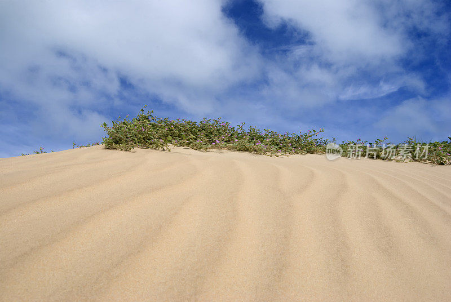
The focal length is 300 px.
**Could you check if the vegetation clump at column 207, row 136 is closer to the camera than 5.5 m? Answer yes or no.**
Yes.

**Between the surface at column 279, row 256 and the vegetation clump at column 207, row 136, how far is it (metres)? Reply in plain English.**
They're about 2.88 m apart.

**What's the depth of the surface at column 73, row 257 in this frame (metres)? Reply in plain English.**
Around 1.32 m.

**how far away is the surface at column 279, row 256 from the camera in this shot
Report lengths in metres. Reply in plain English.**
Close to 1.39 m.

**Now find how far the surface at column 123, row 256 is from the surface at column 228, row 239. Report lengths in metres. Reply in plain English.**
It comes to 0.48 m.

**Estimate how far from the lens the surface at column 228, row 239 is. Report lengths in metres. Reply in plain English.**
Approximately 1.44 m.

